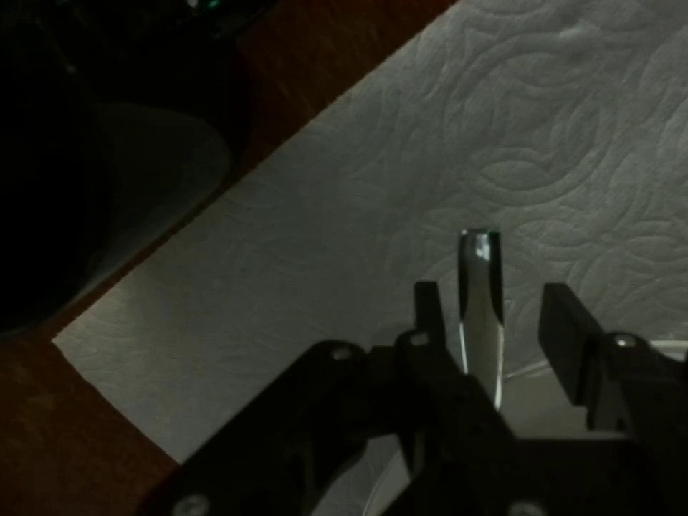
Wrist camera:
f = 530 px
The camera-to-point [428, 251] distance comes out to 19.4cm.
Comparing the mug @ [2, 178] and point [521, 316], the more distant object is point [521, 316].
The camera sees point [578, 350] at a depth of 13.1cm.
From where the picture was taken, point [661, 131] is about 16.8cm away.
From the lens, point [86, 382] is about 23.9cm away.
